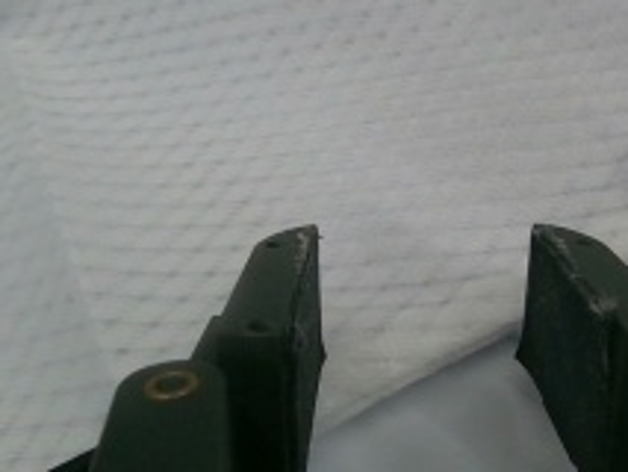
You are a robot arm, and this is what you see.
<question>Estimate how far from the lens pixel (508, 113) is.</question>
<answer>about 0.137 metres</answer>
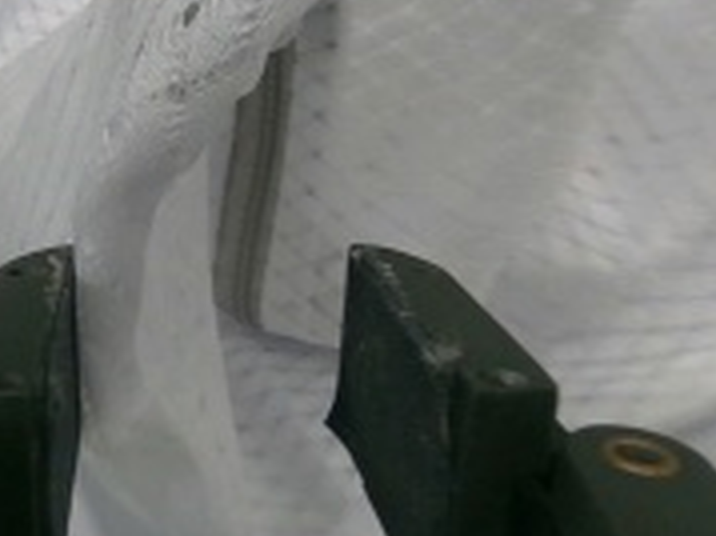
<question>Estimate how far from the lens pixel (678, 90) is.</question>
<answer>about 0.196 metres</answer>
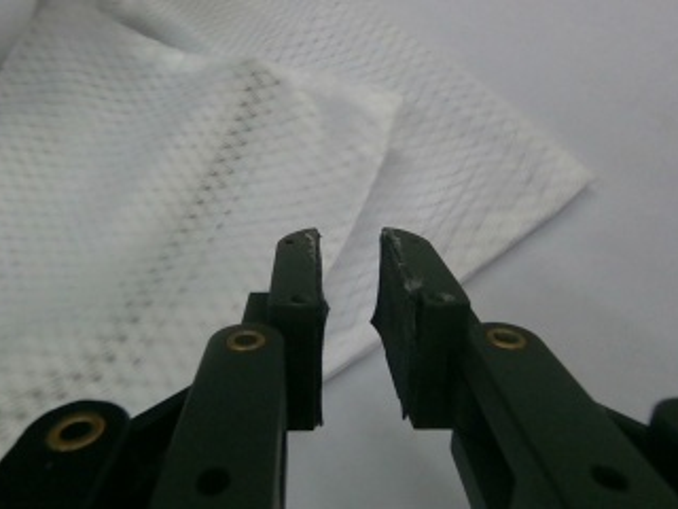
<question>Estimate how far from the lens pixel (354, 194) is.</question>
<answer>about 0.183 metres</answer>
